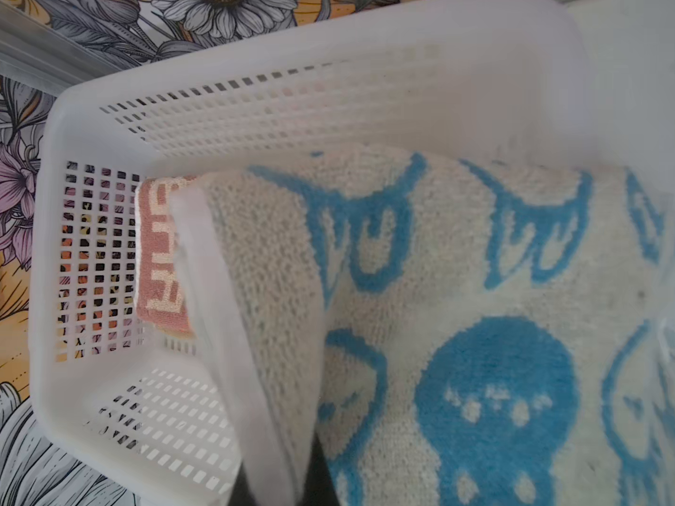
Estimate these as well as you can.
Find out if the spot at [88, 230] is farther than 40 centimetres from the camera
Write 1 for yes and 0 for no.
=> 0
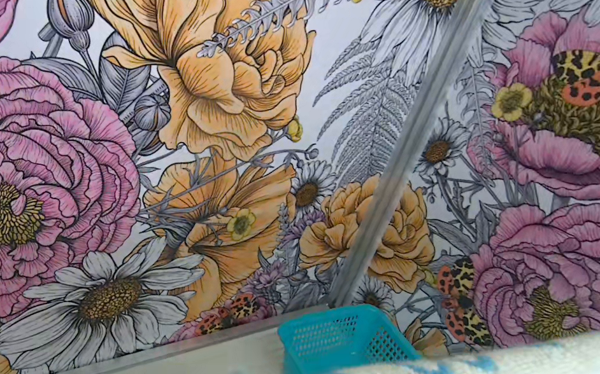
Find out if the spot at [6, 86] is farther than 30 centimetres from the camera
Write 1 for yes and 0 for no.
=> 1
